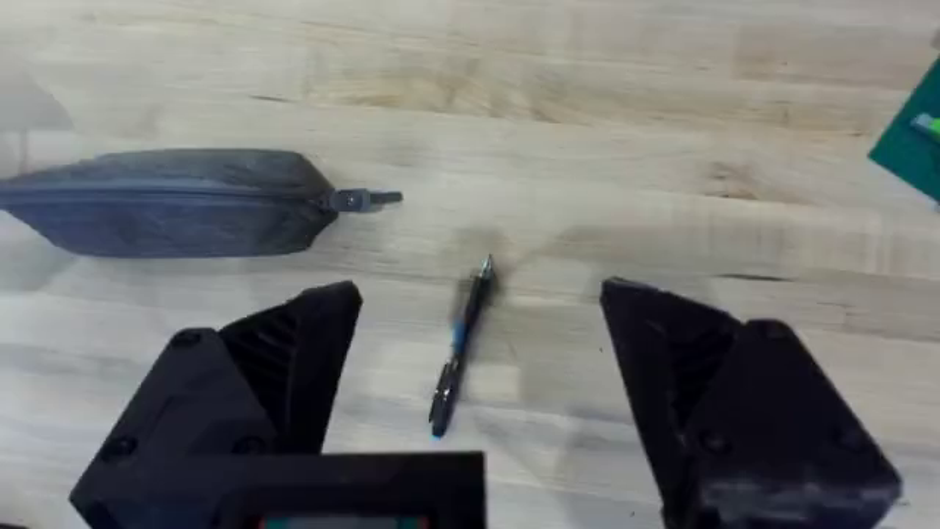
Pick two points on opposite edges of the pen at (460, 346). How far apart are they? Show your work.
Actual size: about 14.5 cm
Edge pixels: (432, 434), (490, 255)
Size in the image = sqrt((490 - 432)^2 + (434 - 255)^2) = 188 px
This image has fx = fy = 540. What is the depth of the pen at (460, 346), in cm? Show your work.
Depth = focal length * actual size / size in the image = 540 * 14.5 / 188 = 41.6 cm
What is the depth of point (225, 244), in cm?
39.9
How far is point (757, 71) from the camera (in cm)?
40.5
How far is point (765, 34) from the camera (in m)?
0.41
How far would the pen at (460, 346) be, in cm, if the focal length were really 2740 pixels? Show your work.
Depth = focal length * actual size / size in the image = 2740 * 14.5 / 188 = 211.3 cm
